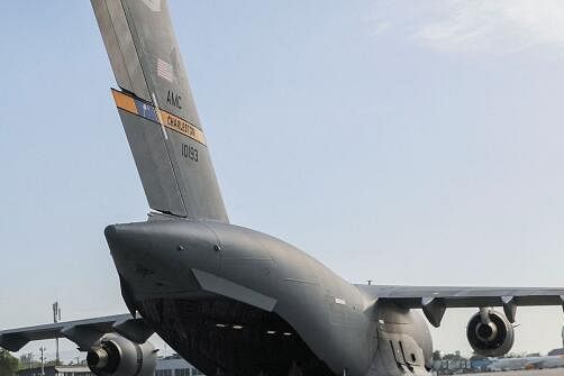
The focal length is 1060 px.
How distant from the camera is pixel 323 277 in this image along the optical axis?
20.6 meters

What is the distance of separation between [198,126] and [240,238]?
208 centimetres

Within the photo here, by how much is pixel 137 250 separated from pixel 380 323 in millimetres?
9005

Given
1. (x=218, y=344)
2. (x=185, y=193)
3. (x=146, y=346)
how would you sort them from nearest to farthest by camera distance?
(x=185, y=193) < (x=218, y=344) < (x=146, y=346)

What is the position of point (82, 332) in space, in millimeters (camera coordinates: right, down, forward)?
(-4513, 3270, 24102)

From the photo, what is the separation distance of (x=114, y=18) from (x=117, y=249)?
3.52m

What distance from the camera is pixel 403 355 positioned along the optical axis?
25.1m

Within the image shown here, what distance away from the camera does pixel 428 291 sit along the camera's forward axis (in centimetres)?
2446

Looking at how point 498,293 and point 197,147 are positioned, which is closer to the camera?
point 197,147

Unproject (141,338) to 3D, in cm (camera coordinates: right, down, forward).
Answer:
(-323, 344, 2441)

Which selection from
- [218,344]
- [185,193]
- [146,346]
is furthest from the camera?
[146,346]

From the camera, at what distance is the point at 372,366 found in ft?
75.9

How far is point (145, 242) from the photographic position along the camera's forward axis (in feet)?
52.6

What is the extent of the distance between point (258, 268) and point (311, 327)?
2.35 m

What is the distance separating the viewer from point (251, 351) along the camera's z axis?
21.4 m

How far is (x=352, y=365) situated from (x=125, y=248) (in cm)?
746

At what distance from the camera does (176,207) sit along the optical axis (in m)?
17.0

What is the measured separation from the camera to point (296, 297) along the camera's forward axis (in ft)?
63.7

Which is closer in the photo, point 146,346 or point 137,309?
point 137,309

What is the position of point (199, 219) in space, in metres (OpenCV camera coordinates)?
(-1.37, 0.52, 17.60)

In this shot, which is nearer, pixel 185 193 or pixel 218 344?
pixel 185 193

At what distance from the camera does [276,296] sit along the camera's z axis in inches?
746

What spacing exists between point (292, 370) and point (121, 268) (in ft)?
22.4
